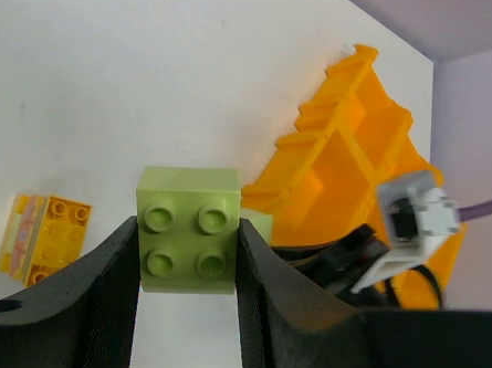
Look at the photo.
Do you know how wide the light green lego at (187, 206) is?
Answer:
30 mm.
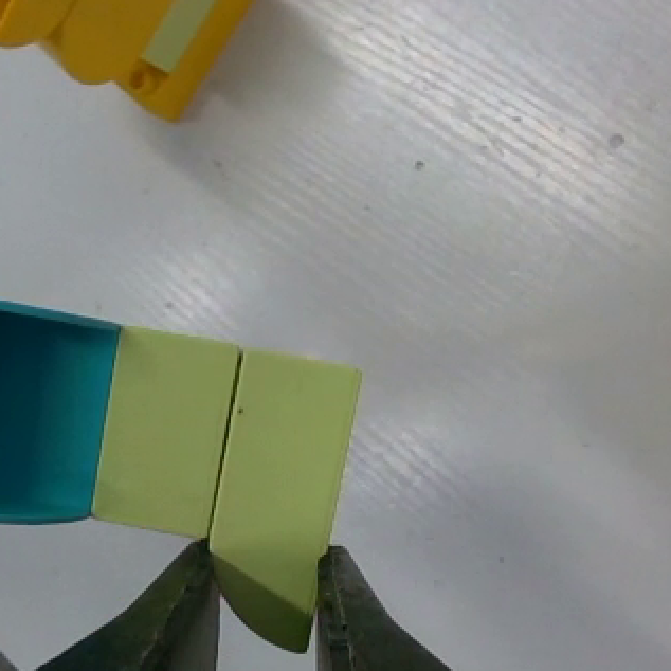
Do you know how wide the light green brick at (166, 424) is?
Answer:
19 mm.
